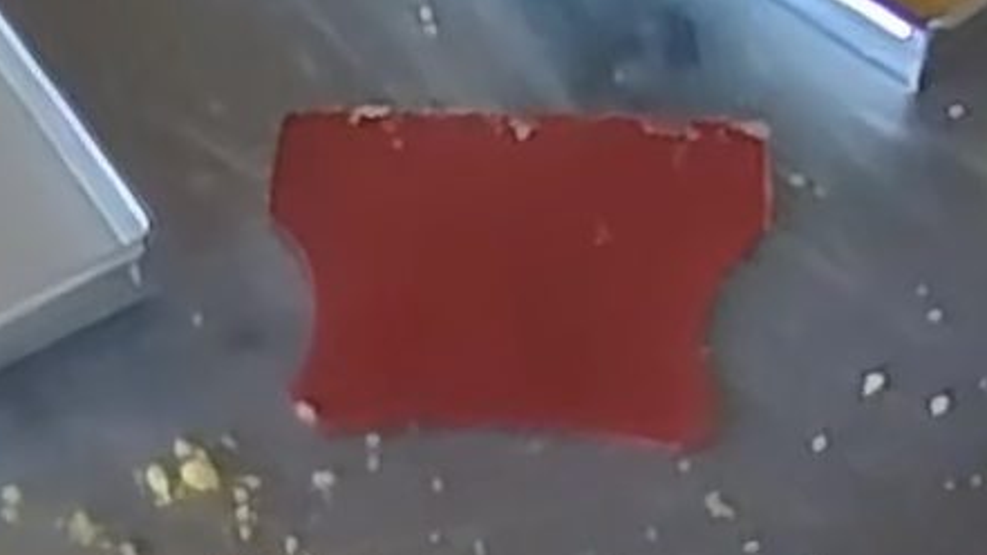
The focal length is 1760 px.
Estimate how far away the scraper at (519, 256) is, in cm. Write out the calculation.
Opposite edges: (268, 199), (770, 217)
Actual size ≈ 17.4 cm
Size in pixels = √((770 − 268)² + (217 − 199)²) = 502 px
Depth = focal length × actual size ÷ size in pixels = 1760 × 17.4 ÷ 502 = 61.0 cm
